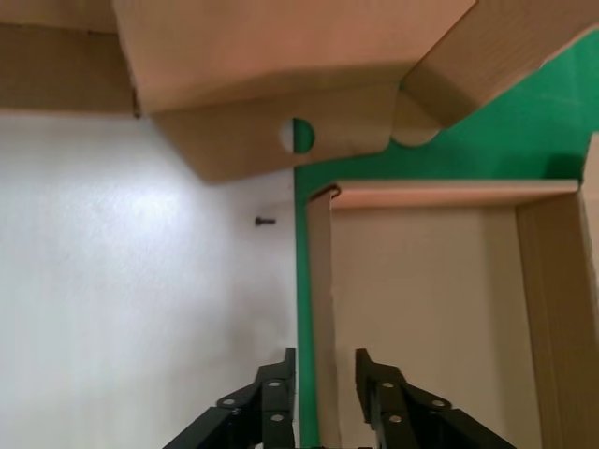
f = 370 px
How far does the camera sit from the box floor located at x=421, y=309?
(A) 49.8 cm
(B) 25.7 cm
(C) 6.9 cm
(D) 13.3 cm
B
Estimate the distance that separates the surface at x=368, y=262 and the box floor located at x=421, y=309.
(A) 46.8 cm
(B) 22.5 cm
(C) 5.2 cm
(D) 10.8 cm
C
State how much farther from the camera the surface at x=368, y=262 is than the surface at x=109, y=204.
(A) 2.1 cm
(B) 6.7 cm
(C) 12.0 cm
(D) 3.7 cm
D
what's the gap in depth from the surface at x=516, y=387 to the surface at x=577, y=132
(A) 4.3 cm
(B) 2.2 cm
(C) 6.1 cm
(D) 3.1 cm
A
For the surface at x=471, y=223 and the surface at x=267, y=123, whose distance to the camera is larger?
(A) the surface at x=471, y=223
(B) the surface at x=267, y=123
A
The surface at x=344, y=403 — depth?
(A) 23.4 cm
(B) 13.3 cm
A
